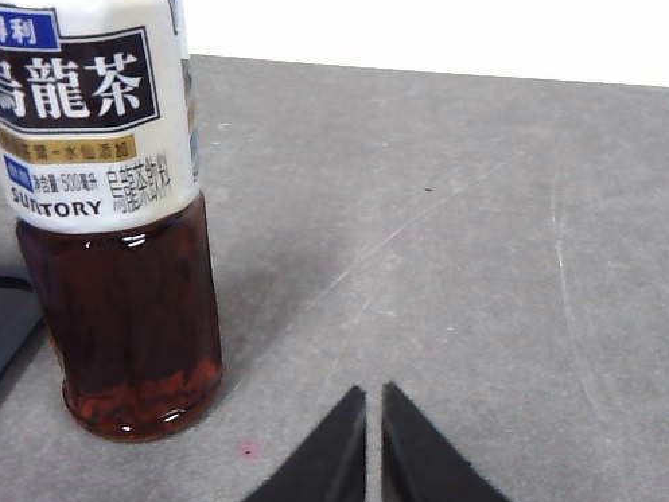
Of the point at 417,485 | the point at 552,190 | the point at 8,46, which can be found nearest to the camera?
the point at 417,485

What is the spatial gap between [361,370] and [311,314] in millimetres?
47

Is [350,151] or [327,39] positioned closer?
[350,151]

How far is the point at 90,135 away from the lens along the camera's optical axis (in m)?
0.179

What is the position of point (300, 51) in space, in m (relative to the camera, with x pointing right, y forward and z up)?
(-0.036, 0.670, 0.218)

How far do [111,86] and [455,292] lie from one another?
0.729ft

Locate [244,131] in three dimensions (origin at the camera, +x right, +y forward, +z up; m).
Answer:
(-0.074, 0.509, 0.099)

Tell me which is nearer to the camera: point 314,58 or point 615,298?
point 615,298

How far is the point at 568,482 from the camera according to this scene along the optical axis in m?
0.240

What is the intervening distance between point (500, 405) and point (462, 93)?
42.2 centimetres

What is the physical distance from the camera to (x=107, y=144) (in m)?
0.182

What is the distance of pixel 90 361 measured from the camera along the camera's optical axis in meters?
0.227

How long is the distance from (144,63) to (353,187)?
0.268 metres

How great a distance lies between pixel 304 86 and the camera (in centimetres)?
60.6

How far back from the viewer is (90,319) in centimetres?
21.6

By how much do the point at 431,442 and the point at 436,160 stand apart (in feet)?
1.334

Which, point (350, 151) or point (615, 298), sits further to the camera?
point (350, 151)

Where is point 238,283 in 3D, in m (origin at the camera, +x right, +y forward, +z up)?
(-0.053, 0.339, -0.018)

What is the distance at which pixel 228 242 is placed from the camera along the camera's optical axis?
1.219ft

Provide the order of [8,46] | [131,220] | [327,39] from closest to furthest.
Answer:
[8,46]
[131,220]
[327,39]

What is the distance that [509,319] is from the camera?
1.059 ft

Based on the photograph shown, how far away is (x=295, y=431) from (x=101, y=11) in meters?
0.173

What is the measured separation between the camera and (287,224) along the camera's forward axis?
1.289 feet
